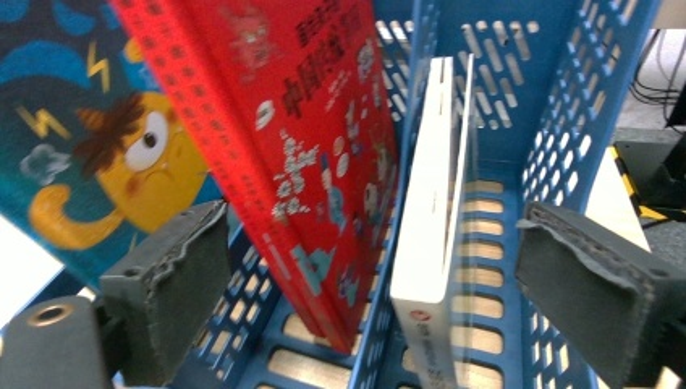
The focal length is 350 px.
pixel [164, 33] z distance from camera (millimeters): 95
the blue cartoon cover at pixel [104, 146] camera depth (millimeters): 172
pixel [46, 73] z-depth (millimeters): 148
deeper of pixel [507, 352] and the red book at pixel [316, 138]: pixel [507, 352]
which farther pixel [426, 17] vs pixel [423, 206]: pixel [426, 17]
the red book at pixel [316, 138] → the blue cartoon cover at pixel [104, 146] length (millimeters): 105
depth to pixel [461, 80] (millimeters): 270
